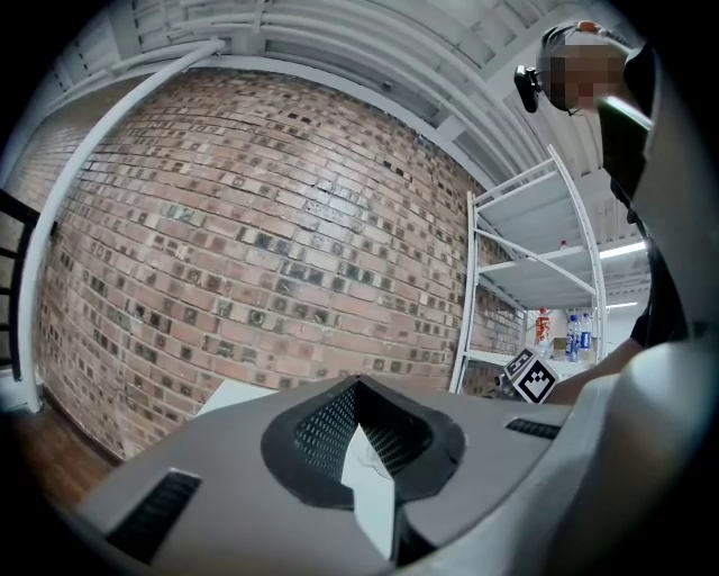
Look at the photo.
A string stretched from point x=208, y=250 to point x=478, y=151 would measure 2.09 m.
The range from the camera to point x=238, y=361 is 0.44 m.
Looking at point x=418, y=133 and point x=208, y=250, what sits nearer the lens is point x=208, y=250.
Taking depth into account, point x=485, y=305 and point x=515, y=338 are 0.70 m apart.
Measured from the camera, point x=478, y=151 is 1.15 m away.
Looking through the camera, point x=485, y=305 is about 1.07 m away.
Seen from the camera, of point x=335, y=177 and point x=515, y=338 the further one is point x=515, y=338.
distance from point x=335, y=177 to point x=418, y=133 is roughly 0.97 m
